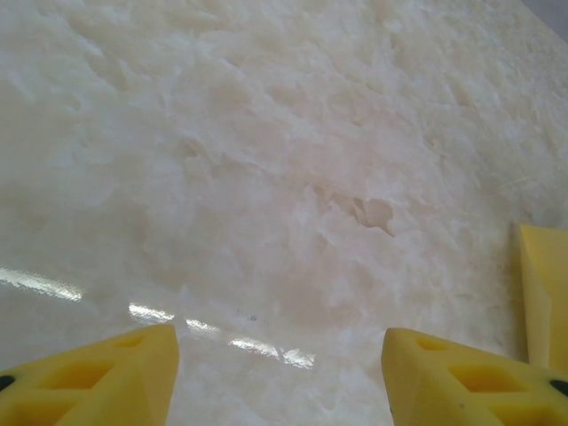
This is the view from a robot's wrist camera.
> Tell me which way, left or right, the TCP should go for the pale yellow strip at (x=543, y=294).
Right.
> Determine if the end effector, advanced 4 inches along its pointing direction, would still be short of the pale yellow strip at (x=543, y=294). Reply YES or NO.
YES.
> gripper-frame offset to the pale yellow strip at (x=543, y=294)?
8.6 inches right; 4.4 inches down; 6.4 inches forward.
